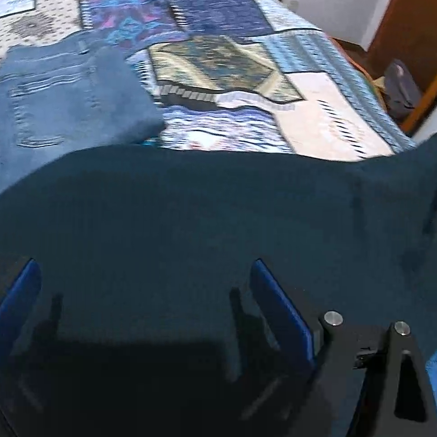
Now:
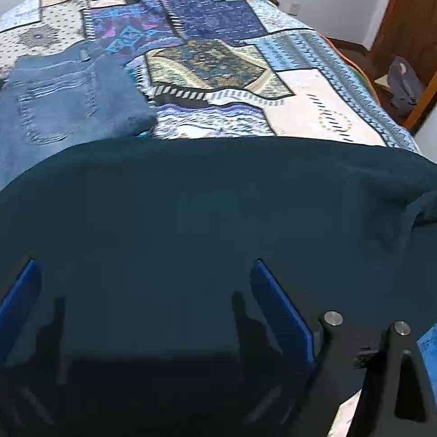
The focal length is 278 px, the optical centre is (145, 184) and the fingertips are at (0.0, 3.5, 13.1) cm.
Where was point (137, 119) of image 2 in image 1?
[145, 124]
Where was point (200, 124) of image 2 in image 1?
[211, 130]
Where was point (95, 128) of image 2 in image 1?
[96, 131]
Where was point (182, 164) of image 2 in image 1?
[189, 174]
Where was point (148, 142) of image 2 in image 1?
[157, 152]
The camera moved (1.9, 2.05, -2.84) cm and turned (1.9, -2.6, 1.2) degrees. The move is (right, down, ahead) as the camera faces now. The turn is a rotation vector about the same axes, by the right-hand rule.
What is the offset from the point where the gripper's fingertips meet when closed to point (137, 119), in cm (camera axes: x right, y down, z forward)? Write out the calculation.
Same point in image 1: (145, 124)
Lens distortion: small
Without the rotation = (145, 124) rotated by (-1.9, 2.6, -1.2) degrees = (156, 133)
Disparity in x = 156 − 137 = 19 px
Pixels from centre = 156 − 145 = 11 px
Depth = (focal length × move right − pixels from centre × move ahead) / disparity = (278 × 1.9 − 11 × (-2.84)) / 19 = (528.2 − (-31.24)) / 19 = 559.44 / 19 = 29.4 cm
Right of the camera ≈ -1.0 cm
Down from the camera ≈ -7.1 cm
From the fingertips = (right, down, depth) − fingertips = (-1.0, -7.1, 29.4) − (0.0, 3.5, 13.1) = (-1.0, -10.6, 16.3) cm
Between the fingers? no
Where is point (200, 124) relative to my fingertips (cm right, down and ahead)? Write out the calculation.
Same point in image 1: (211, 130)
Lens distortion: small
Without the rotation = (211, 130) rotated by (-1.9, 2.6, -1.2) degrees = (223, 137)
Disparity in x = 223 − 200 = 23 px
Pixels from centre = 223 − 145 = 78 px
Depth = (focal length × move right − pixels from centre × move ahead) / disparity = (278 × 1.9 − 78 × (-2.84)) / 23 = (528.2 − (-221.52)) / 23 = 749.72 / 23 = 32.6 cm
Right of the camera ≈ 6.7 cm
Down from the camera ≈ -7.3 cm
From the fingertips = (right, down, depth) − fingertips = (6.7, -7.3, 32.6) − (0.0, 3.5, 13.1) = (6.7, -10.8, 19.5) cm
Between the fingers? no
